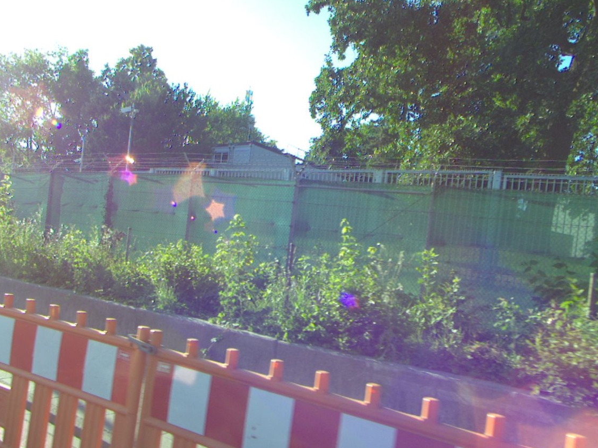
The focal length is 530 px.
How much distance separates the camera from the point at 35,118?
180ft

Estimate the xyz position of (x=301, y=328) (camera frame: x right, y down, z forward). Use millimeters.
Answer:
(28, 1041, 5367)

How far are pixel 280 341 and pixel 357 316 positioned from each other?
0.83 meters

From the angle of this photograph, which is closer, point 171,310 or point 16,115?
point 171,310

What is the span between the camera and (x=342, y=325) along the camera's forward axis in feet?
17.4

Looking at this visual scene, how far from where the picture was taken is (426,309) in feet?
22.4

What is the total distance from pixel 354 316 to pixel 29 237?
5769mm

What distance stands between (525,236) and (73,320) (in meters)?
6.23

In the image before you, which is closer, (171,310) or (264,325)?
(264,325)

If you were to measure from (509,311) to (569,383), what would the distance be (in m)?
1.87

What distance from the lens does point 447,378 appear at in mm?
4455

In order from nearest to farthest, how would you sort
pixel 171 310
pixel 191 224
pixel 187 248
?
pixel 171 310 < pixel 187 248 < pixel 191 224

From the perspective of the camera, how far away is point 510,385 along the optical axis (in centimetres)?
458

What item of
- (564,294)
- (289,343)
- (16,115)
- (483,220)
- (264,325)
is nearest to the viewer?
(289,343)

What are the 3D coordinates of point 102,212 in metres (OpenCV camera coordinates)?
(-4.59, -0.27, 12.01)

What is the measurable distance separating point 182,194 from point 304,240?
9.92 feet

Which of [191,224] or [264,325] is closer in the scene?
[264,325]

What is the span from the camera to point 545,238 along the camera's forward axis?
725 centimetres

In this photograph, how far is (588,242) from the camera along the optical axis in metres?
7.01

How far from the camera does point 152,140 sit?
122 ft

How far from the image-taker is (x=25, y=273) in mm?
8154

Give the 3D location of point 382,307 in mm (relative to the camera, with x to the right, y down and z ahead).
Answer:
(826, 816, 5332)

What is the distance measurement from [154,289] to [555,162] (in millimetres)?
5463
